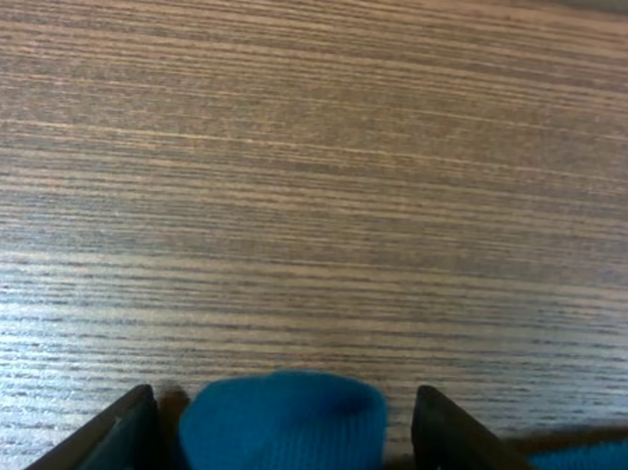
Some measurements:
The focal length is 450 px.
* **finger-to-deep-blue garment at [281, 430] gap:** 9 mm
